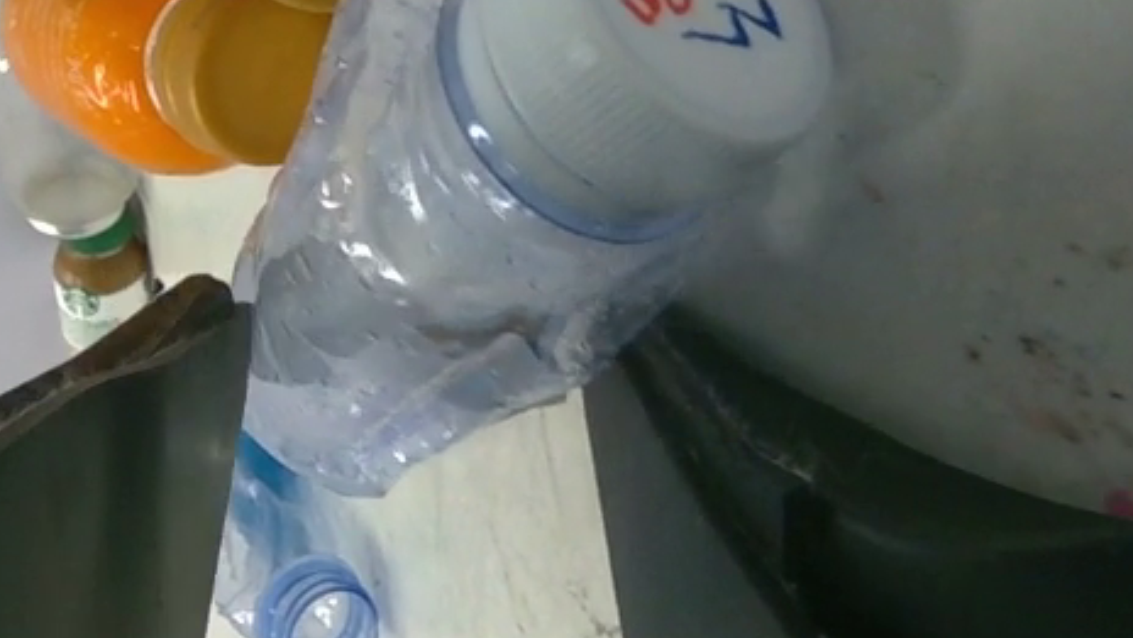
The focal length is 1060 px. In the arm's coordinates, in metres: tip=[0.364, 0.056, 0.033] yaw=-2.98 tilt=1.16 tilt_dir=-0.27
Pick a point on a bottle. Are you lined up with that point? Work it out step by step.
Bottle: at (575, 79)
Going straight down, the gripper lands at: (576, 249)
Error right in the image ≈ 0.045 m
Error up in the image ≈ 0.050 m
Image right, in the arm's axes = (cos(yaw), sin(yaw)) = (cos(-2.98), sin(-2.98)) = (-0.987, -0.161)
Image up, in the arm's axes = (-sin(yaw), cos(yaw)) = (0.161, -0.987)
Move = error right * image right + error up * image up = 0.045 * (-0.987, -0.161) + 0.050 * (0.161, -0.987) = (-0.036, -0.057) m
Goal = tip + move = (0.364, 0.056) + (-0.036, -0.057) = (0.328, -0.001) m
Distance to move = sqrt((-0.036)^2 + (-0.057)^2) = 0.067 m
Lined up (within 0.02 m)? 0.067 >= 0.02, so no
